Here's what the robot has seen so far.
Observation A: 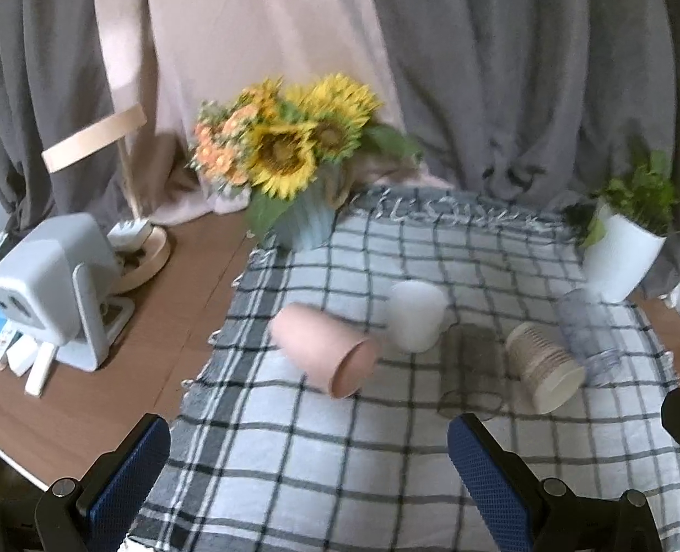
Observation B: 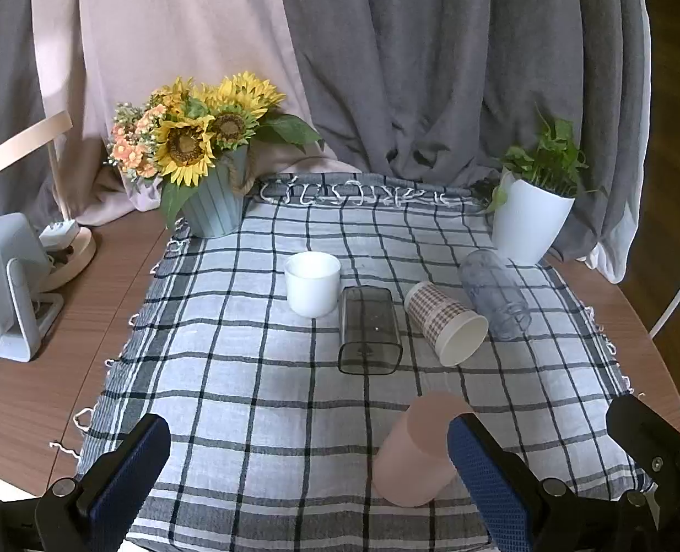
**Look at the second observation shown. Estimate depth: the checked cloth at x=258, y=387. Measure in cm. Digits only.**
34

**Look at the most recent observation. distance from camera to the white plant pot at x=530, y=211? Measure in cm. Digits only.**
48

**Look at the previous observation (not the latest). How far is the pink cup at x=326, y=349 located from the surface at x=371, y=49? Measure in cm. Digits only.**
49

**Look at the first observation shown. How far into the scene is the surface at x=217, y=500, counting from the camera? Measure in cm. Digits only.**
25

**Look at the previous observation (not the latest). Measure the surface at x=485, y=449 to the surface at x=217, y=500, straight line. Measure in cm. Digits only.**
28

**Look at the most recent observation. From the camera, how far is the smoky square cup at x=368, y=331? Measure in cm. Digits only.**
34

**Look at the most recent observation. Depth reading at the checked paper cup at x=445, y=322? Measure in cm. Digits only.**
35

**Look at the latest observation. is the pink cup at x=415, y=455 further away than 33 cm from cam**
no

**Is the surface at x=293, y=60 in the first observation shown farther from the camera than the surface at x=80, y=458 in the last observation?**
yes

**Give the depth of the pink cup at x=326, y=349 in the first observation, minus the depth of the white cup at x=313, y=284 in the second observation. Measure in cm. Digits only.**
-7

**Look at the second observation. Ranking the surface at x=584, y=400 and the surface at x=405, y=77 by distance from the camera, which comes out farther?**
surface at x=405, y=77

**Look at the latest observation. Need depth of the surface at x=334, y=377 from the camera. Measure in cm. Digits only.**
36

